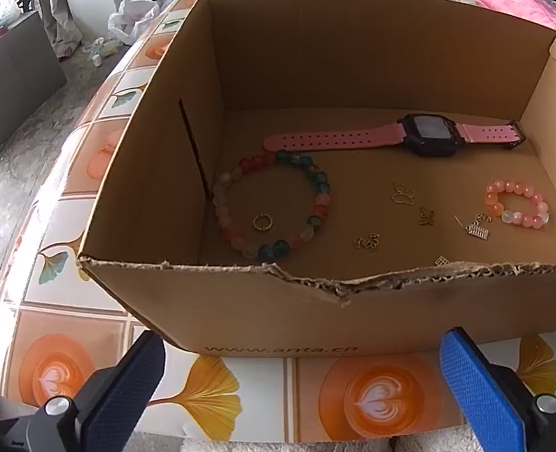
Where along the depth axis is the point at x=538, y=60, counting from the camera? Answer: around 22.7 centimetres
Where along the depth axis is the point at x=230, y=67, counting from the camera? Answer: around 26.9 centimetres
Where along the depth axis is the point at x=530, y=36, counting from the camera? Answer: around 21.1 centimetres
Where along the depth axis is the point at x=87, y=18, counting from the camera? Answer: around 146.0 centimetres
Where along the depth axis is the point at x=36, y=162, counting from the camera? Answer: around 105.9 centimetres
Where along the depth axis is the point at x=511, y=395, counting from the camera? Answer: around 6.4 centimetres
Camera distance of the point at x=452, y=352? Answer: around 9.7 centimetres
